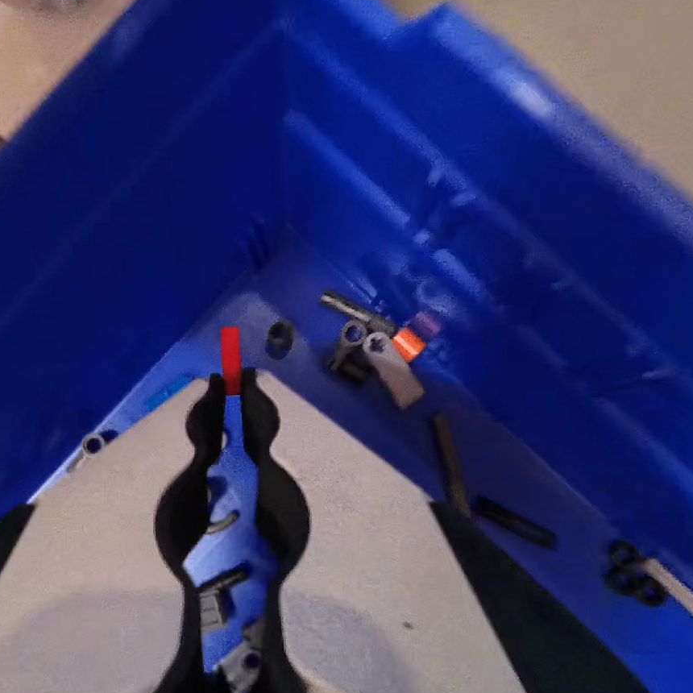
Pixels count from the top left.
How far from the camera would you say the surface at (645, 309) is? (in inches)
The surface at (645, 309) sits 4.7 inches from the camera.
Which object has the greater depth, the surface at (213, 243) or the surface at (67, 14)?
Measured from the camera, the farther of the surface at (213, 243) and the surface at (67, 14) is the surface at (67, 14).
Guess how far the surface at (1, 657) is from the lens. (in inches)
In camera coordinates, the surface at (1, 657) has a depth of 2.4 inches.
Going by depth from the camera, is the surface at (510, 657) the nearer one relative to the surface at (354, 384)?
yes
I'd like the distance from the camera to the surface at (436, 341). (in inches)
From the viewpoint of this photo, the surface at (436, 341) is 7.4 inches away.
